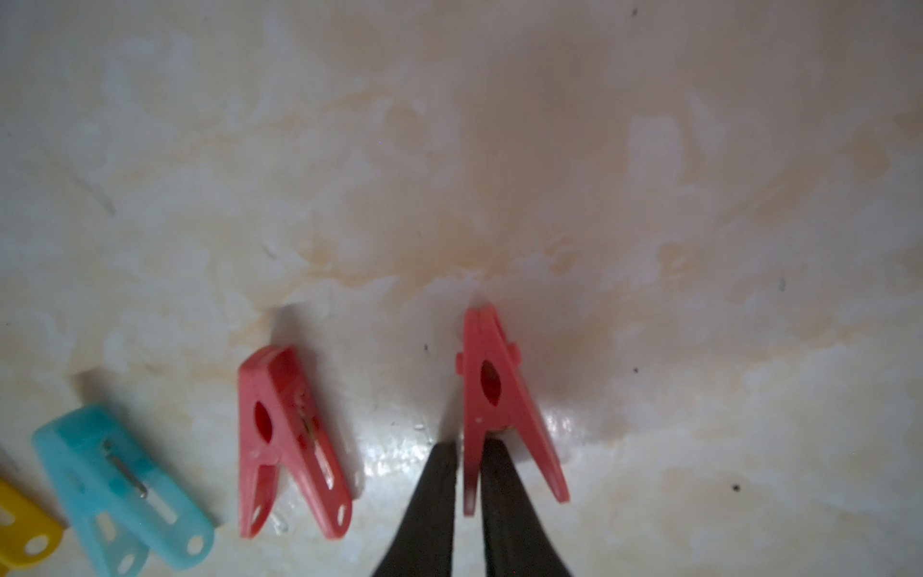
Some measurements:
Input: Looking at this frame, how far are the fingertips from the red pin at x=491, y=380? Use millimeters.
Output: About 33 mm.
